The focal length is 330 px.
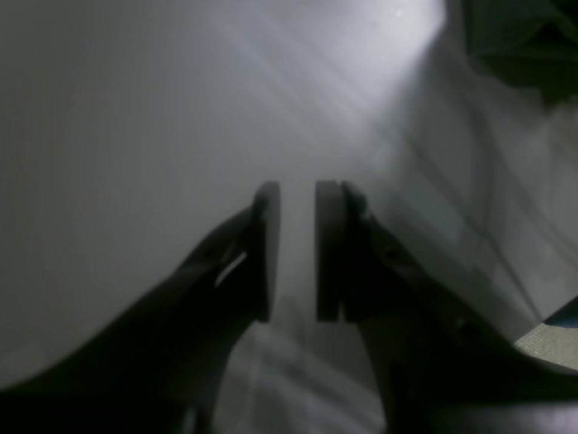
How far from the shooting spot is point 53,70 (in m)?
0.142

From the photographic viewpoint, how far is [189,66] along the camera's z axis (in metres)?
0.153

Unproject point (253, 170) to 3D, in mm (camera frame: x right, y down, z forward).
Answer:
(-16, -22, 153)

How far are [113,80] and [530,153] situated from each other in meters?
0.223

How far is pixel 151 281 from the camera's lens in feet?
0.461

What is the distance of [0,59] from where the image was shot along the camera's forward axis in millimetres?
139

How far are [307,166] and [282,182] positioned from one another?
15 mm

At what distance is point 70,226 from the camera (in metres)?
0.137

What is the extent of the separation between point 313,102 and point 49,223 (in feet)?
0.416

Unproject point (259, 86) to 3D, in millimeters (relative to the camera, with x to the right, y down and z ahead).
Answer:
(-14, -62, 158)

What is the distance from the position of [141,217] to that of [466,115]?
175mm

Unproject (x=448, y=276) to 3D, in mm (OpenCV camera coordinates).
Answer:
(84, 32, 167)

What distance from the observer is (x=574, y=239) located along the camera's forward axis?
18.5 cm

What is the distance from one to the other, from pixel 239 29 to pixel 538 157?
0.182m

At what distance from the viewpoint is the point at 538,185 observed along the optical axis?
0.602 feet

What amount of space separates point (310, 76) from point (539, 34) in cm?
14.9

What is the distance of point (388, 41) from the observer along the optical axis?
17.4cm

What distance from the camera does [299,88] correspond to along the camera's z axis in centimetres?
16.2
